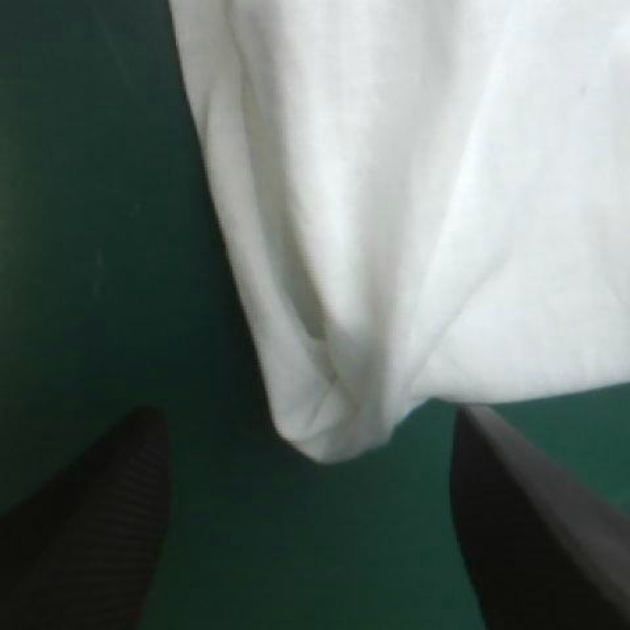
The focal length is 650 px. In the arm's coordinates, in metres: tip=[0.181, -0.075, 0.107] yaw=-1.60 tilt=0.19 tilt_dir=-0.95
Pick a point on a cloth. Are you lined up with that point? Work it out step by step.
Cloth: at (474, 196)
Where the gripper would land: (307, 422)
Offset right in the picture: about 0.031 m
Offset up in the picture: about 0.045 m
Picture right, in the arm's axes = (cos(yaw), sin(yaw)) = (cos(-1.60), sin(-1.60)) = (-0.029, -1.000)
Picture up, in the arm's axes = (-sin(yaw), cos(yaw)) = (1.000, -0.029)
Move = offset right * picture right + offset up * picture up = 0.031 * (-0.029, -1.000) + 0.045 * (1.000, -0.029) = (0.044, -0.032) m
New position = tip + move = (0.181, -0.075) + (0.044, -0.032) = (0.225, -0.107) m
Length of the move = sqrt(0.044^2 + (-0.032)^2) = 0.054 m
Lined up (within 0.02 m)? 0.054 >= 0.02, so no
